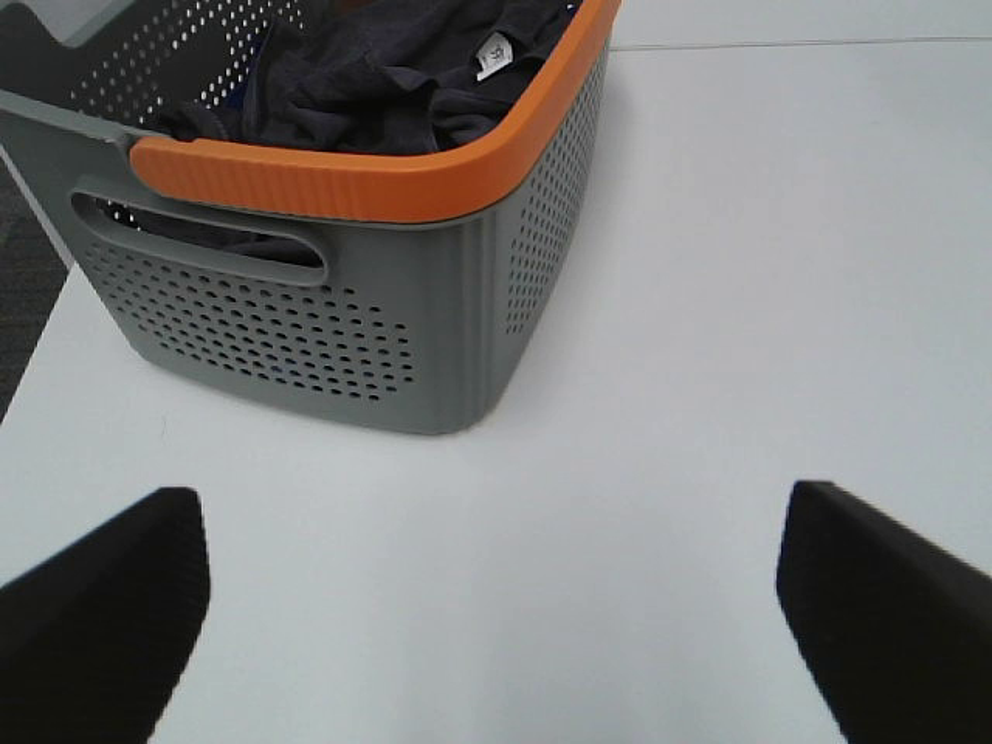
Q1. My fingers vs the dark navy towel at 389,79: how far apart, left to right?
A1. Probably 5.9cm to the left.

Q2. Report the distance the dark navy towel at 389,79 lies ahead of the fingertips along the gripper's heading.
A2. 41.0cm.

